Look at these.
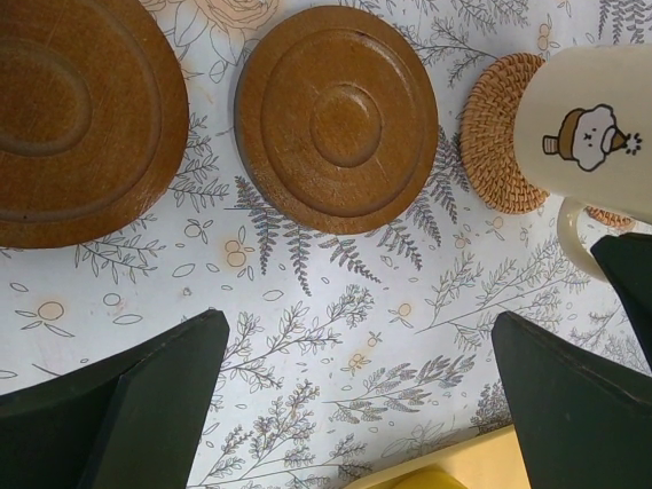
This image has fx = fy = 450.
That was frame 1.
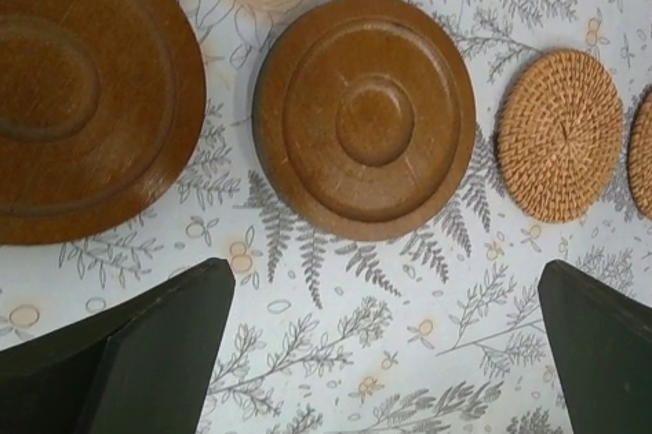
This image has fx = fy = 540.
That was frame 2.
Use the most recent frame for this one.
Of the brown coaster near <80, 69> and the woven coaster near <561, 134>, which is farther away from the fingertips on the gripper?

woven coaster

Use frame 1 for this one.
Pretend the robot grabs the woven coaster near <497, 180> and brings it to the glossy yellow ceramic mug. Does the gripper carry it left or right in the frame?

right

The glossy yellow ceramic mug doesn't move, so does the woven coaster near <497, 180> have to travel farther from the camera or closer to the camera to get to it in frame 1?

closer

